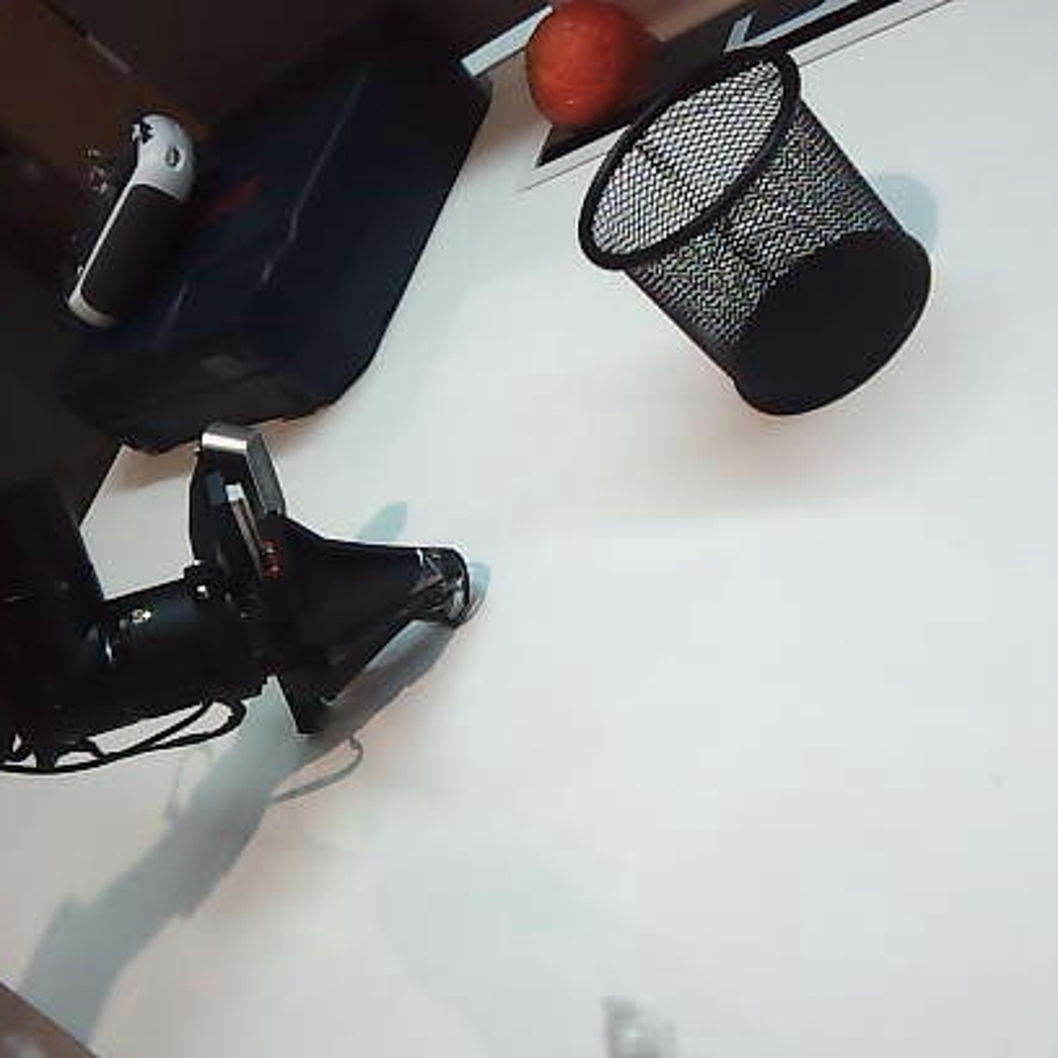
Q1. Is a gripper opening of 10 cm too small to fit around the white-and-black controller?
[A] No [B] Yes
A1. [A] No

Q2. To reach the white-and-black controller, which is stationary, would the black basket at (724, 200) move closer to the camera or farther from the camera?
[A] farther [B] closer
A2. [A] farther

Q3. left or right: which way must the white-and-black controller shift to be centred horizontally in the frame?
[A] left [B] right
A3. [B] right

Q4. Given the black basket at (724, 200), is the white-and-black controller left or right of it in the image?
[A] right [B] left
A4. [B] left

